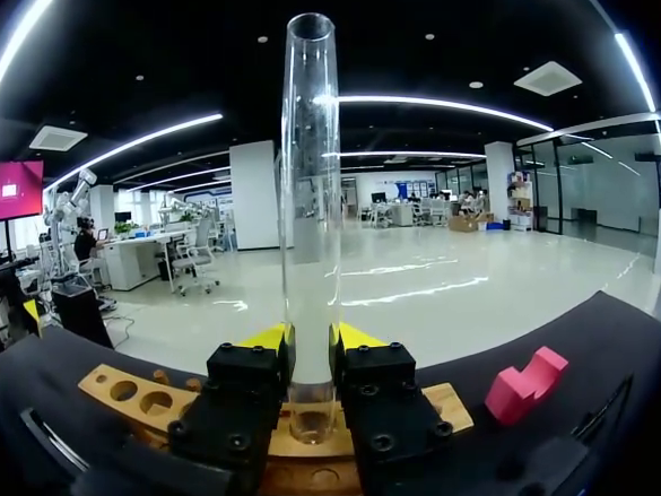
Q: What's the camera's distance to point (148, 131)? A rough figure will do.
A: 2.9 meters
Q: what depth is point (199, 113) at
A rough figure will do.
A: 2.9 meters
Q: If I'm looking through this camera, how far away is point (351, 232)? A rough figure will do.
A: 5.6 meters
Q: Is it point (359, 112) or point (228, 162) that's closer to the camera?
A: Point (359, 112)
